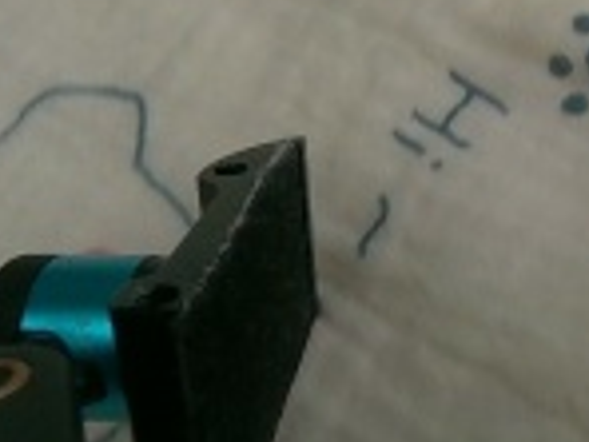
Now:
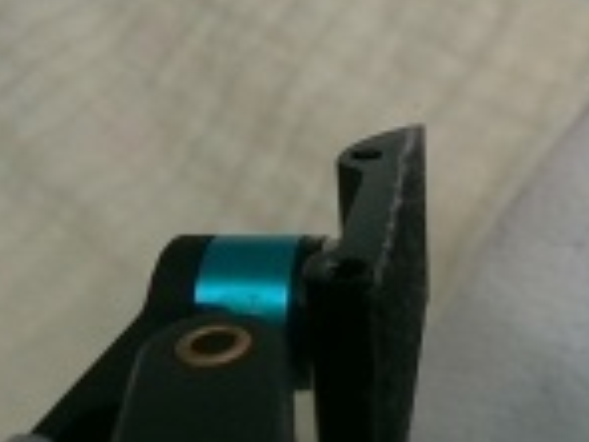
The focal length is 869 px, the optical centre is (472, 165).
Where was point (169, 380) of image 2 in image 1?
on the gripper
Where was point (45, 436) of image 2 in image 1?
on the gripper
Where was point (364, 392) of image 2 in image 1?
on the gripper
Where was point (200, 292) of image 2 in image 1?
on the gripper
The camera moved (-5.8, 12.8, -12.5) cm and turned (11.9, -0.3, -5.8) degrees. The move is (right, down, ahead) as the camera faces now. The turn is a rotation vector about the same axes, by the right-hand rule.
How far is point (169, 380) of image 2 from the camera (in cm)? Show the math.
In image 1: it moves with the camera, so can't triangulate
Depth ≈ 6.3 cm
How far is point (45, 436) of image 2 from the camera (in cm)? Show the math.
In image 1: it moves with the camera, so can't triangulate
Depth ≈ 6.4 cm
